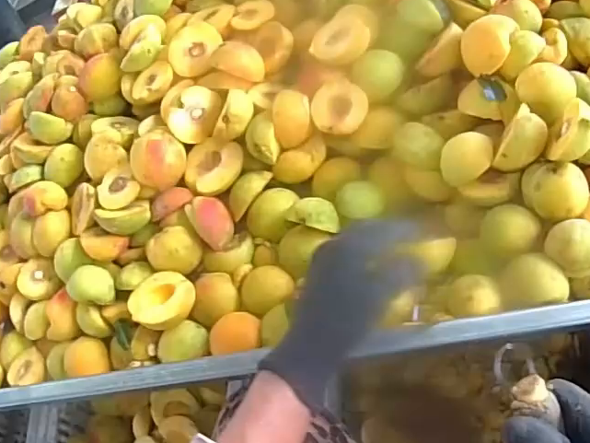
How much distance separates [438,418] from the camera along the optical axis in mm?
683

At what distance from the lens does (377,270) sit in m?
0.437

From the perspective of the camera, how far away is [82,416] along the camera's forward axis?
2.837ft

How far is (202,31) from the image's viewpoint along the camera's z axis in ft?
2.217

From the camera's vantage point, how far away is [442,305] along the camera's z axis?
497 mm

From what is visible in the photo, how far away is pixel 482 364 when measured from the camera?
2.250ft
